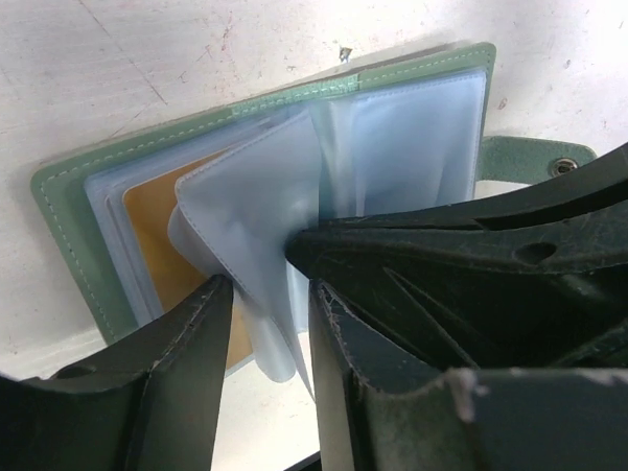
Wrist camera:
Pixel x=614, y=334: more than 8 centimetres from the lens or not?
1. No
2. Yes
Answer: 2.
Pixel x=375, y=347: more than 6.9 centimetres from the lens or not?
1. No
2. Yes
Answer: 2.
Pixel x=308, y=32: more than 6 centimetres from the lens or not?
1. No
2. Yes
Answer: 2.
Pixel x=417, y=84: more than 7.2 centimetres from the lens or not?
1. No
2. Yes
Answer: 2.
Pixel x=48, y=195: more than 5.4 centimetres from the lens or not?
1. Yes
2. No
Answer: 1.
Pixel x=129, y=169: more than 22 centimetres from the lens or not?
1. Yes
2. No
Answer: 2.
